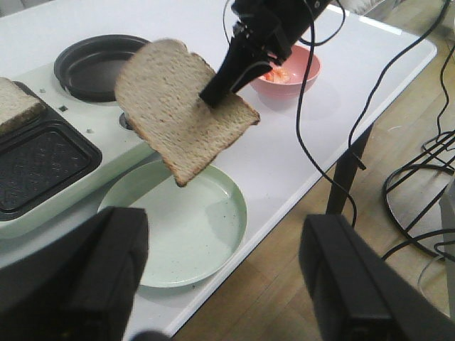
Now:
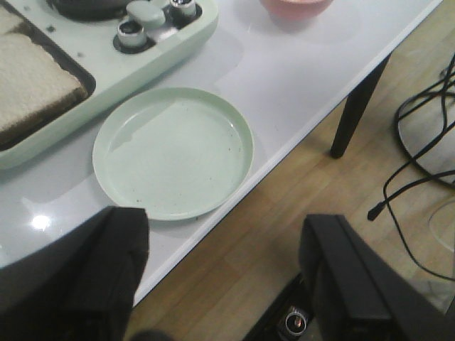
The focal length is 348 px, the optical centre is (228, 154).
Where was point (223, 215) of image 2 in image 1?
[220, 281]
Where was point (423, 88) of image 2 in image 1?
[406, 161]
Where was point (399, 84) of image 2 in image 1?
[384, 158]
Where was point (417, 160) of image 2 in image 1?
[408, 233]
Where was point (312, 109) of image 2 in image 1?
[301, 178]
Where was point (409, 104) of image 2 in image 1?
[395, 177]
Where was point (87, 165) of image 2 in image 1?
hidden
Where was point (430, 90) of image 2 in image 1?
[413, 163]
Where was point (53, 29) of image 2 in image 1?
[65, 109]
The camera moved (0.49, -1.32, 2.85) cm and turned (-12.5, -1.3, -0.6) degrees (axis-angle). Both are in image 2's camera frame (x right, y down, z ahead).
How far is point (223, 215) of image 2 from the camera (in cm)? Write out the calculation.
In image 1: (220, 281)
Lens distortion: small
With the camera's turn undone = (220, 281) rotated by (12.5, 1.3, 0.6) degrees = (227, 200)
Disparity in y = 200 − 215 = -15 px
Pixels from centre = 200 − 154 = 46 px
Depth = (focal length × move down − pixels from centre × move ahead) / disparity = (348 × (-1.32) − 46 × 2.85) / (-15) = (-459.36 − 131.1) / (-15) = -590.46 / (-15) = 39.4 cm
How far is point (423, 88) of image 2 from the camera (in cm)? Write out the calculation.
In image 1: (406, 161)
Lens distortion: small
With the camera's turn undone = (406, 161) rotated by (12.5, 1.3, 0.6) degrees = (420, 86)
Disparity in x = 420 − 423 = -3 px, too small to triangulate
Depth by eye ≈ 149.4 cm
